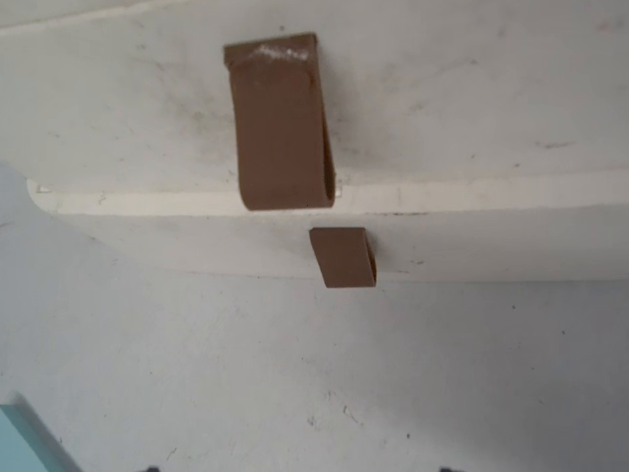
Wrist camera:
How far is the spot at (178, 26) from me, looking through this camera in m? Format: JSON -> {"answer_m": 0.094}
what is distance of the spot at (210, 23) to the camera
Report lengths in m. Format: JSON -> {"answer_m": 0.092}
Tell me the distance between the camera and the spot at (31, 439). Report lengths in m. Format: JSON -> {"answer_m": 0.227}
What's the distance from my viewpoint to the spot at (30, 87) in m? Format: JSON -> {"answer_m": 0.117}
what depth is the spot at (577, 100) at
Report lengths in m. Format: JSON -> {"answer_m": 0.102}
If I'm looking through this camera, how far away is the spot at (466, 217) in m? Format: JSON -> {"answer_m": 0.141}
If I drew a straight line from the spot at (210, 23) to the spot at (178, 26), how long would it be in m? Format: JSON -> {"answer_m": 0.008}
